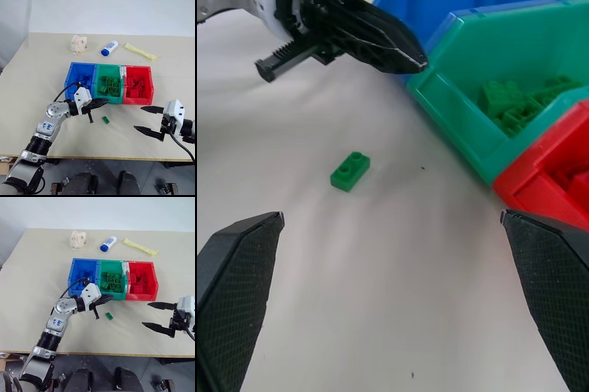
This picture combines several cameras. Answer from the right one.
The distance between the lens and the green block near (349,171) is 233 mm.
The picture puts the point at (343,208) at a depth of 230 mm.
As for the point at (568,150) and the point at (319,180), the farther away is the point at (319,180).
The picture puts the point at (382,20) at a depth of 182 mm.
